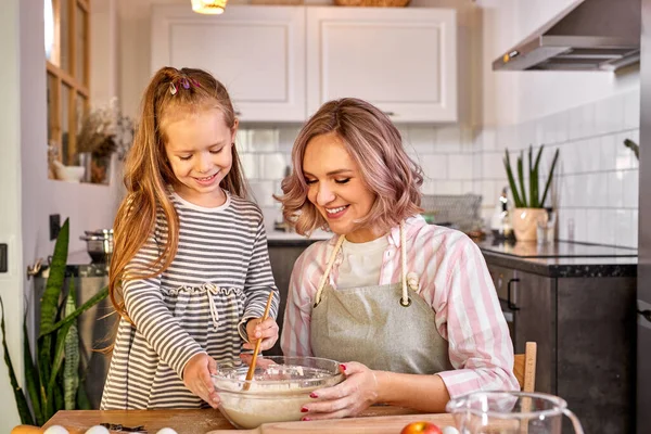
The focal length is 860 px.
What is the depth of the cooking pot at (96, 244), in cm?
325.4
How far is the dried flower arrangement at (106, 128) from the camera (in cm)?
452.7
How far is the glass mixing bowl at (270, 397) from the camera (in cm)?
129.0
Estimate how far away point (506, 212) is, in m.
4.480
